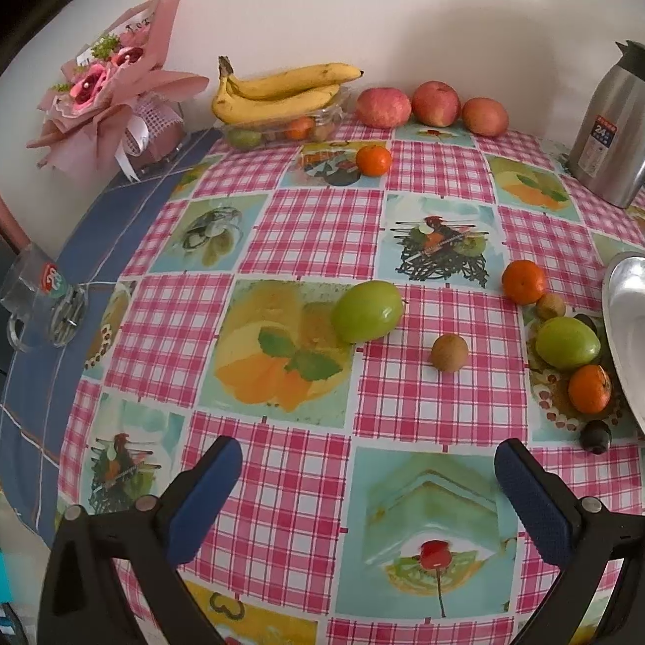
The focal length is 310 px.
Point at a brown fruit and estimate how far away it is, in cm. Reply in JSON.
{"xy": [449, 350], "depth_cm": 19.2}
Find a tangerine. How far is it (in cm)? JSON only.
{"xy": [375, 160], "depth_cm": 27.5}
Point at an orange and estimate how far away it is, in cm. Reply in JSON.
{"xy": [524, 283], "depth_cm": 20.7}
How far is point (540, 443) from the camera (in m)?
0.182
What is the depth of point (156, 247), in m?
0.274
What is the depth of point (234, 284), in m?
0.244
